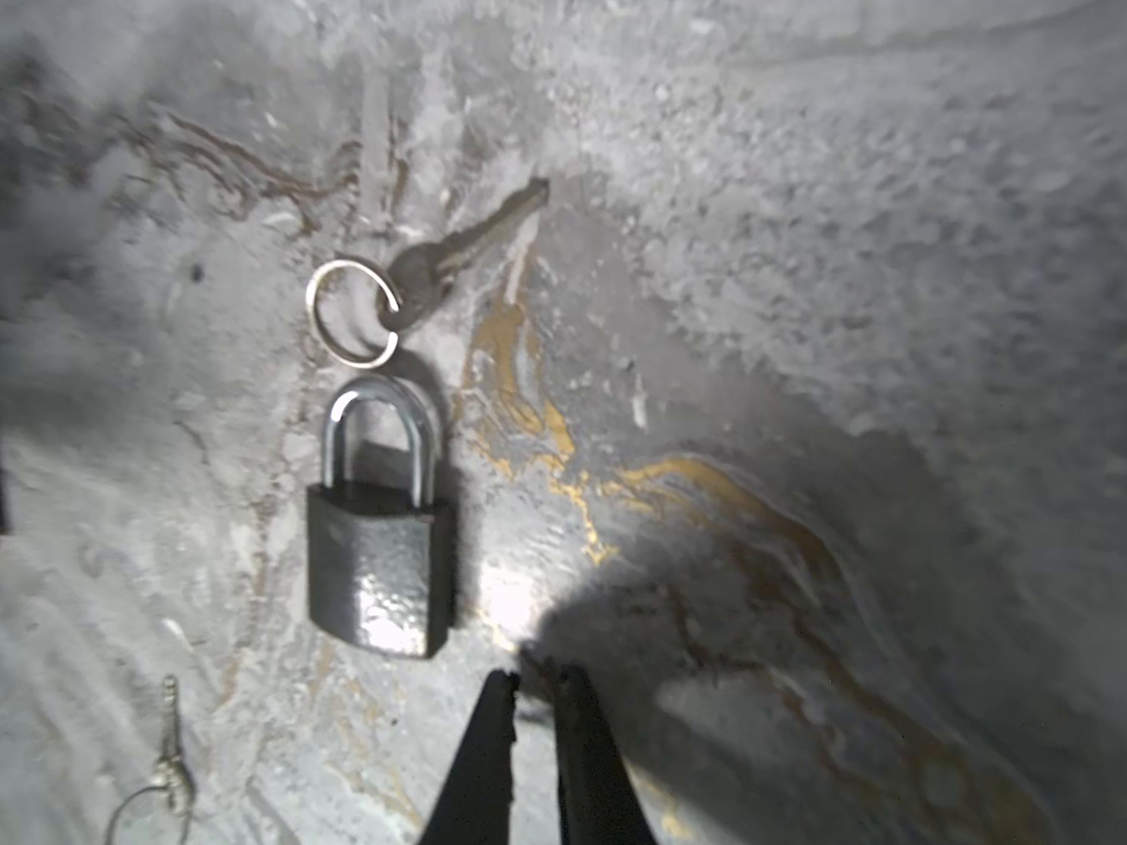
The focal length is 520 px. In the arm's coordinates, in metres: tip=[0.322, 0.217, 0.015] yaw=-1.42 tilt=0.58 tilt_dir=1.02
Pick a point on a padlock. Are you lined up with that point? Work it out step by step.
Padlock: at (380, 535)
Going straight down, the gripper lands at: (545, 678)
Error right in the image ≈ -0.029 m
Error up in the image ≈ 0.027 m
Image right, in the arm's axes = (cos(yaw), sin(yaw)) = (cos(-1.42), sin(-1.42)) = (0.150, -0.989)
Image up, in the arm's axes = (-sin(yaw), cos(yaw)) = (0.989, 0.150)
Move = error right * image right + error up * image up = -0.029 * (0.150, -0.989) + 0.027 * (0.989, 0.150) = (0.022, 0.033) m
Goal = tip + move = (0.322, 0.217) + (0.022, 0.033) = (0.344, 0.250) m
Distance to move = sqrt(0.022^2 + 0.033^2) = 0.040 m
Lined up (within 0.02 m)? 0.040 >= 0.02, so no
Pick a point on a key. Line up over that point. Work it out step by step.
Key: at (426, 268)
Going straight down, the gripper lands at: (545, 678)
Error right in the image ≈ -0.025 m
Error up in the image ≈ 0.075 m
Image right, in the arm's axes = (cos(yaw), sin(yaw)) = (cos(-1.42), sin(-1.42)) = (0.150, -0.989)
Image up, in the arm's axes = (-sin(yaw), cos(yaw)) = (0.989, 0.150)
Move = error right * image right + error up * image up = -0.025 * (0.150, -0.989) + 0.075 * (0.989, 0.150) = (0.070, 0.036) m
Goal = tip + move = (0.322, 0.217) + (0.070, 0.036) = (0.392, 0.253) m
Distance to move = sqrt(0.070^2 + 0.036^2) = 0.079 m
Already lined up (within 0.02 m)? 0.079 >= 0.02, so no
